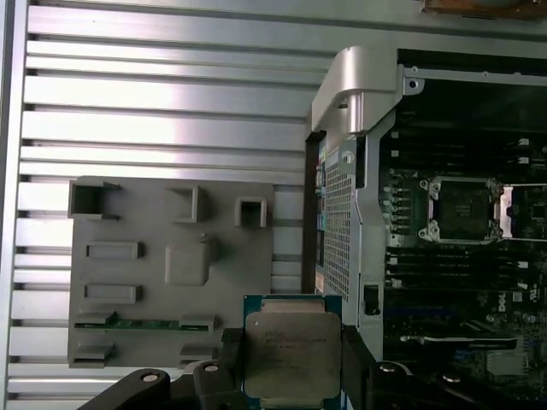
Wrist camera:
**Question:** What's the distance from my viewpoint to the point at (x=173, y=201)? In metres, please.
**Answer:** approx. 0.376 m

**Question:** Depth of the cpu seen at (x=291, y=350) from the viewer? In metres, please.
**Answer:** approx. 0.148 m

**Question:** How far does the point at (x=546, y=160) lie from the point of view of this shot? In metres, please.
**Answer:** approx. 0.387 m

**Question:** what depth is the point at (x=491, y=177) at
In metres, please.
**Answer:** approx. 0.381 m

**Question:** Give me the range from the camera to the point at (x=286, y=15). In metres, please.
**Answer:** approx. 0.396 m

